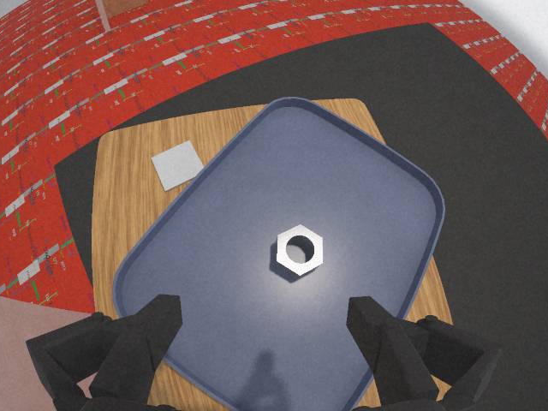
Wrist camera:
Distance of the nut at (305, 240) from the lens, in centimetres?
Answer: It's 23.9 centimetres away.
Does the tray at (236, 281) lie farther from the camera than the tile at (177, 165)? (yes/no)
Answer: No
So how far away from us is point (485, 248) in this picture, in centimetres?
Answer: 27.1 centimetres.
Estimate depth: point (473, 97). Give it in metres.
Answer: Estimated at 0.401 metres.
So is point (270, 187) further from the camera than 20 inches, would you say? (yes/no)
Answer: No
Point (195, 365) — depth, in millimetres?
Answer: Approximately 197 millimetres.
